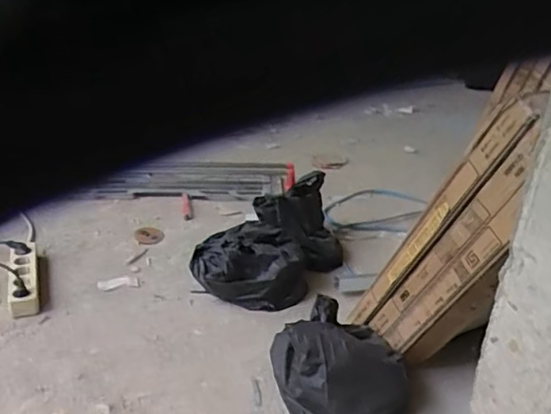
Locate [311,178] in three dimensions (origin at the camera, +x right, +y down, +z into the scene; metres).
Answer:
(0.088, -0.069, 1.336)

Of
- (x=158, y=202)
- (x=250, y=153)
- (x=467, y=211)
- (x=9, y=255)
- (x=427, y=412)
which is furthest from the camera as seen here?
(x=250, y=153)

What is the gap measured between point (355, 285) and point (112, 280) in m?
0.552

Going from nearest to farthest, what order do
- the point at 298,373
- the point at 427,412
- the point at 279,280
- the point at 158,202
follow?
the point at 298,373 < the point at 427,412 < the point at 279,280 < the point at 158,202

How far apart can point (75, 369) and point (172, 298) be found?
0.837 ft

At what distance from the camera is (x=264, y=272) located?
1.139m

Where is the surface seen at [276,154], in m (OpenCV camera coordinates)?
(0.004, -0.194, 2.007)

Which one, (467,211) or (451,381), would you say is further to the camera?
(451,381)

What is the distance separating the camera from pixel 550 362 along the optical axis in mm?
523

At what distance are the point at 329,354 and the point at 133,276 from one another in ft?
1.919

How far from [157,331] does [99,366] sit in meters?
0.140

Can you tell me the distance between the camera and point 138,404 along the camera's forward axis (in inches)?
36.33

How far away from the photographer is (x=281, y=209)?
1.297 m

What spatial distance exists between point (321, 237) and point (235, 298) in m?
0.283

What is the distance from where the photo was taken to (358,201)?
5.506 ft

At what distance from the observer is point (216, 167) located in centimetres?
160.0

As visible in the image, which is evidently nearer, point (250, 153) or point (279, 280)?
point (279, 280)

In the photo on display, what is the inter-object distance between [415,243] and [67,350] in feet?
2.237

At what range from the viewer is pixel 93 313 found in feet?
3.797

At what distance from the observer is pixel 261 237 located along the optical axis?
1180 millimetres

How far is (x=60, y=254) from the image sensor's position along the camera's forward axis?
51.55 inches

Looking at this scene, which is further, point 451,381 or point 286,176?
point 286,176

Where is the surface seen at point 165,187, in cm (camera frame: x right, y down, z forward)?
(-32.7, -5.7, 161.4)
